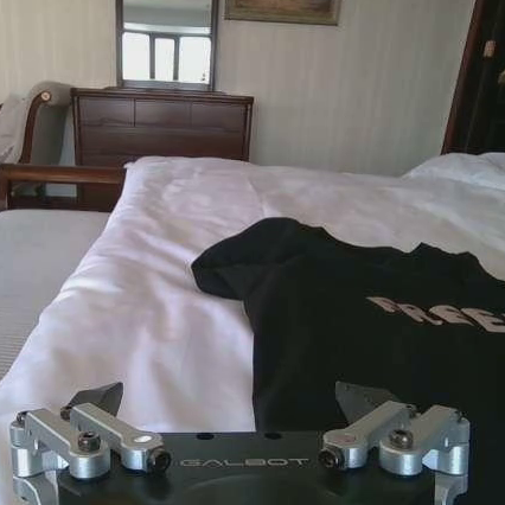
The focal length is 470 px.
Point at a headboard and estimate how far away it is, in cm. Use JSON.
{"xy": [122, 125], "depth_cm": 300.0}
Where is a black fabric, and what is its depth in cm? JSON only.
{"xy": [417, 325], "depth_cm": 45.2}
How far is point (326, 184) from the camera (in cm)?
125.2
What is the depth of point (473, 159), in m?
1.641
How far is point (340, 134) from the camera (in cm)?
354.8
